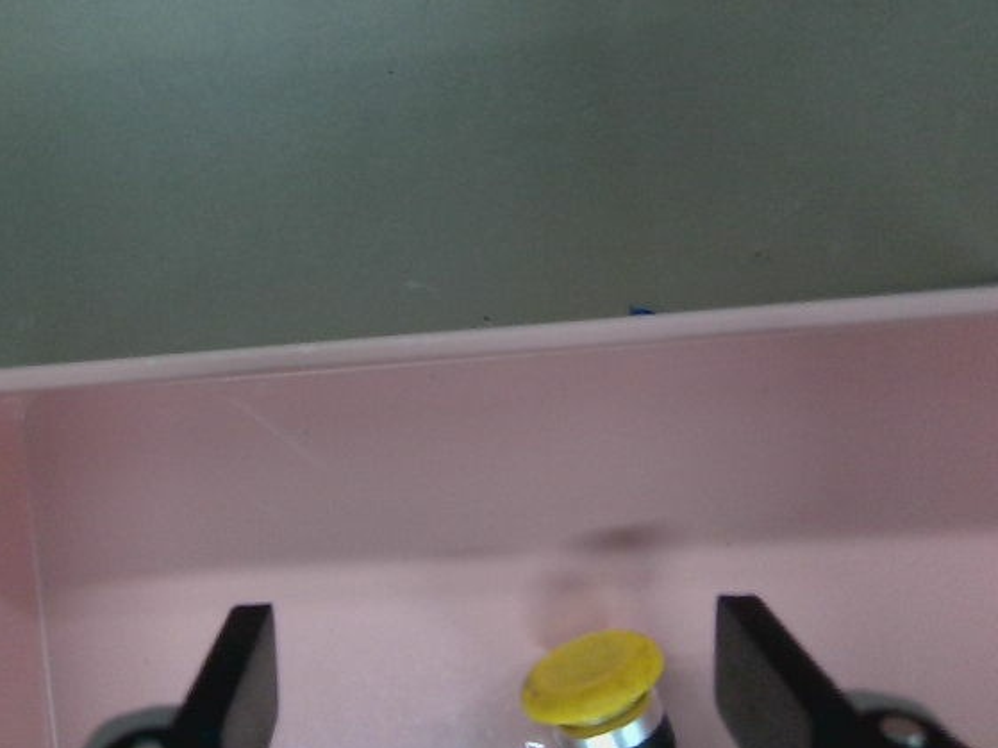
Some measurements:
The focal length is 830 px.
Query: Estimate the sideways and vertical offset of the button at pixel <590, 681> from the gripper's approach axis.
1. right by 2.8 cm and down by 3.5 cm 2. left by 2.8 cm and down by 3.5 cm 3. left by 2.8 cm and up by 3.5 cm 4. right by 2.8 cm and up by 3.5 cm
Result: 1.
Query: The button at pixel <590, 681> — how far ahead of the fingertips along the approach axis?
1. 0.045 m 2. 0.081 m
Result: 1.
